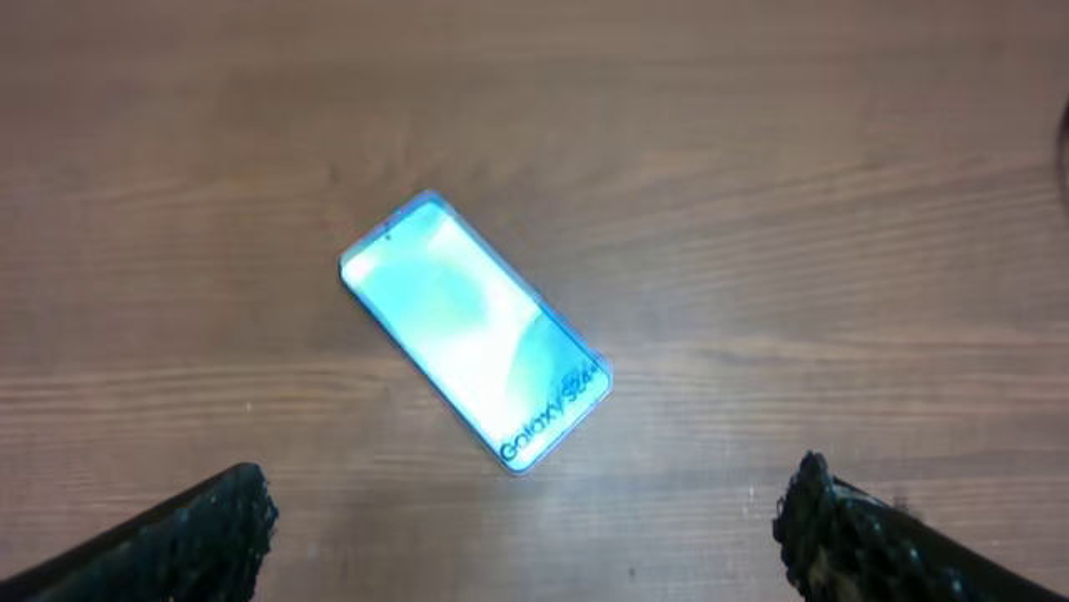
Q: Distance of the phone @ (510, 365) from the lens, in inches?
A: Around 11.6 inches.
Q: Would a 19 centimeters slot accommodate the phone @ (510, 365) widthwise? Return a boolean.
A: True
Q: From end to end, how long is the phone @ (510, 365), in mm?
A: close to 160 millimeters
